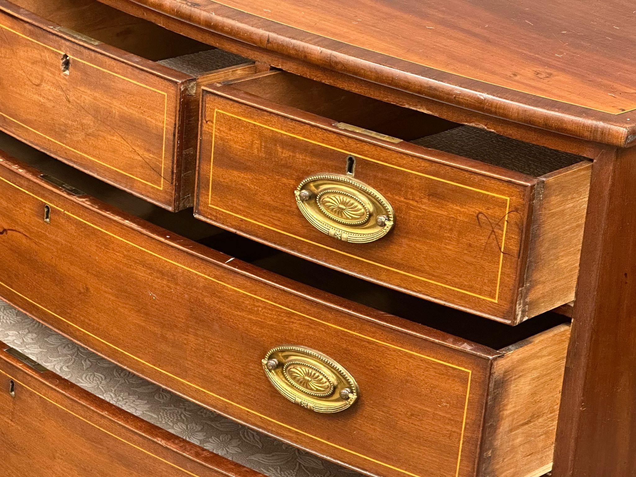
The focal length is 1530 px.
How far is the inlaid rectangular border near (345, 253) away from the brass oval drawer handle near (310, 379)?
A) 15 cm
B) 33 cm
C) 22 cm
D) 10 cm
A
